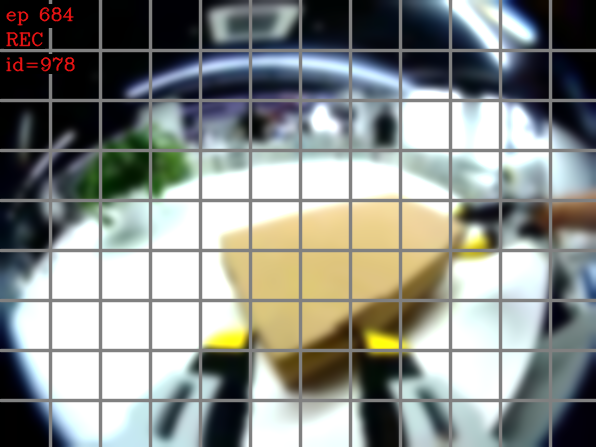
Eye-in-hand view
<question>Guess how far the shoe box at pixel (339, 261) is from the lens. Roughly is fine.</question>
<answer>15 cm.</answer>
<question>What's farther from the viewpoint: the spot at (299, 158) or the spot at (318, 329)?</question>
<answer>The spot at (299, 158) is the farther one.</answer>
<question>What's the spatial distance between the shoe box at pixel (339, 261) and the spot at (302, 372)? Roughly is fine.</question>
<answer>I get 9 cm.</answer>
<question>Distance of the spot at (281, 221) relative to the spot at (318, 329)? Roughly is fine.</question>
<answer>Roughly 13 cm.</answer>
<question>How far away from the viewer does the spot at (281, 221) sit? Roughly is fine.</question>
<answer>About 20 cm.</answer>
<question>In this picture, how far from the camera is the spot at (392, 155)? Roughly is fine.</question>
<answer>Approximately 313 cm.</answer>
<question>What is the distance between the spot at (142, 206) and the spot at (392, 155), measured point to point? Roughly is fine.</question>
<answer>Around 373 cm, point to point.</answer>
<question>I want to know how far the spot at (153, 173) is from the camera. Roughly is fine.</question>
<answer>Maybe 33 cm.</answer>
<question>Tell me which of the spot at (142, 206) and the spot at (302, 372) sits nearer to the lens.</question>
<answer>Going with the spot at (302, 372).</answer>
